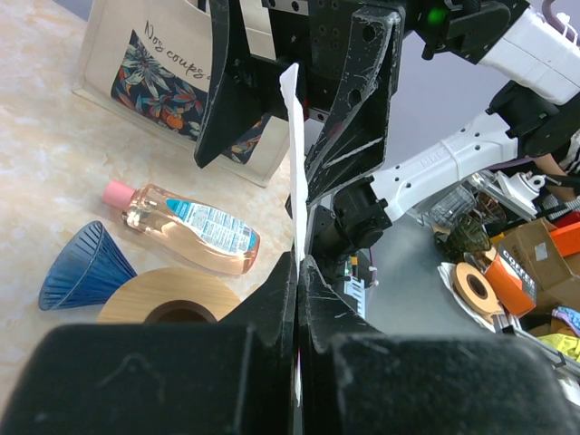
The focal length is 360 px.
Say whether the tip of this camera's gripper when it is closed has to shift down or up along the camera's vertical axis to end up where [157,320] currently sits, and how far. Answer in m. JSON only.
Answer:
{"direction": "down", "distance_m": 0.056}

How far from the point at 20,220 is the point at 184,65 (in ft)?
0.857

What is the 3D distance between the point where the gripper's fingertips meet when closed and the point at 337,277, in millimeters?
457

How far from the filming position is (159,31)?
42.2cm

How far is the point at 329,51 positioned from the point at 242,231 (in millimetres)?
301

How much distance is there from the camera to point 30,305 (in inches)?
13.51

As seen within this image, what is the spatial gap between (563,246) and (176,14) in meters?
2.955

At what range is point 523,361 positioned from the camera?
0.103 feet

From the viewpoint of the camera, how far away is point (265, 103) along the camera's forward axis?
0.292 meters

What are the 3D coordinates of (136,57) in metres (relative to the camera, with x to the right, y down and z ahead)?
(-0.218, -0.221, 0.482)

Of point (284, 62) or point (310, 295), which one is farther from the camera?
point (284, 62)

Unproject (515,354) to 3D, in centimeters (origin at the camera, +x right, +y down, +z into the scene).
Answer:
(2.0, 1.2, 3.2)

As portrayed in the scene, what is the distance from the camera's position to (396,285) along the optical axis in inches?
26.63

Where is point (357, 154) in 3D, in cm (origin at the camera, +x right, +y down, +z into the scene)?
(4.3, -4.4, 24.3)

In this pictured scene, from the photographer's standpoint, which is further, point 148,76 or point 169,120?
point 169,120

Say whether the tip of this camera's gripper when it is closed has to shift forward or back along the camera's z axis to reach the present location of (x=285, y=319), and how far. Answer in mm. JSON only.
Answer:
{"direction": "back", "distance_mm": 68}

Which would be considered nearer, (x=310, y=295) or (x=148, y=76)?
(x=310, y=295)

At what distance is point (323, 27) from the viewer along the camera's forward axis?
0.212m

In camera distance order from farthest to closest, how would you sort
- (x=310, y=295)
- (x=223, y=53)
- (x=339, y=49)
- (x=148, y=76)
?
(x=148, y=76) → (x=223, y=53) → (x=339, y=49) → (x=310, y=295)

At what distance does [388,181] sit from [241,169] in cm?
25.3

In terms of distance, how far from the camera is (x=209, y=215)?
46.7 cm

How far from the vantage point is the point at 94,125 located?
0.521 meters

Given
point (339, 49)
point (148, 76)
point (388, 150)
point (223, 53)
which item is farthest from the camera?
point (388, 150)

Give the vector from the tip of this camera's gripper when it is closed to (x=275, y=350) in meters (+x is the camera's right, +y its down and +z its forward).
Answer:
(-0.003, -0.003, -0.106)

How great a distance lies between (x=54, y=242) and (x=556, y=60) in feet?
1.868

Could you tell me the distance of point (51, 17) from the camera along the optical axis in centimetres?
61.4

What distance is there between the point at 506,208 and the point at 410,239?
729mm
